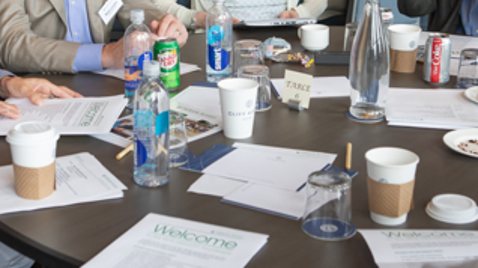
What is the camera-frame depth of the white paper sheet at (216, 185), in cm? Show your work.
Opposite edges: (187, 190), (246, 182)
Physical span across the line of sight ≈ 11.5 cm
Span in the image = √((246 - 187)² + (190 - 182)²) = 60 px
Focal length ≈ 710 px
Distance = focal length · physical span / span in the image = 710 · 11.5 / 60 = 136.1 cm
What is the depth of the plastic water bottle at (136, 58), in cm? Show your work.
Opposite edges: (132, 9), (131, 108)
Physical span across the line of sight ≈ 27.1 cm
Span in the image = √((132 - 131)² + (108 - 9)²) = 99 px
Distance = focal length · physical span / span in the image = 710 · 27.1 / 99 = 194.4 cm
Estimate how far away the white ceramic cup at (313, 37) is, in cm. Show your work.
Opposite edges: (298, 37), (329, 37)
Physical span across the line of sight ≈ 10.0 cm
Span in the image = 329 - 298 = 31 px
Distance = focal length · physical span / span in the image = 710 · 10.0 / 31 = 229.0 cm
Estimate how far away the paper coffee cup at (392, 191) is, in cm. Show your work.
Opposite edges: (392, 146), (392, 225)
Physical span across the line of sight ≈ 13.5 cm
Span in the image = 225 - 146 = 79 px
Distance = focal length · physical span / span in the image = 710 · 13.5 / 79 = 121.3 cm
